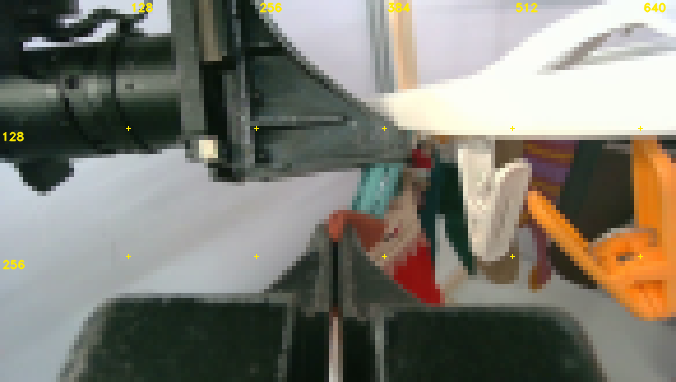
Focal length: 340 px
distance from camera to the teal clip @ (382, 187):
17.2 cm
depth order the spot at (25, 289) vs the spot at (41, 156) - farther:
The spot at (25, 289)
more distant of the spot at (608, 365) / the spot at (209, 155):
The spot at (608, 365)
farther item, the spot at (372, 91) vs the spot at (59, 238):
The spot at (372, 91)
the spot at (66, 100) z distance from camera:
15.4 cm
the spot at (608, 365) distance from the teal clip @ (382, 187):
52.8 cm
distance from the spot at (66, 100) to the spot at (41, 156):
4.2 cm
